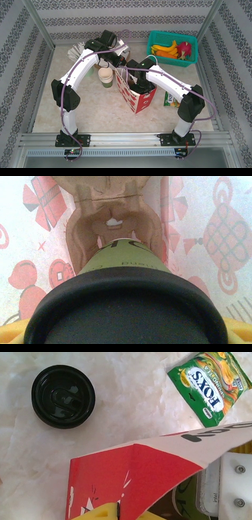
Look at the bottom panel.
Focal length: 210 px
[request] What depth would a depth sensor at the camera report for the packet seen at [210, 380]? Tell me briefly.
[reply] It's 0.401 metres away.
[request] Looking at the picture, what's the actual width of the lid seen at [64, 396]? Tell me briefly.
[reply] 0.089 metres wide.
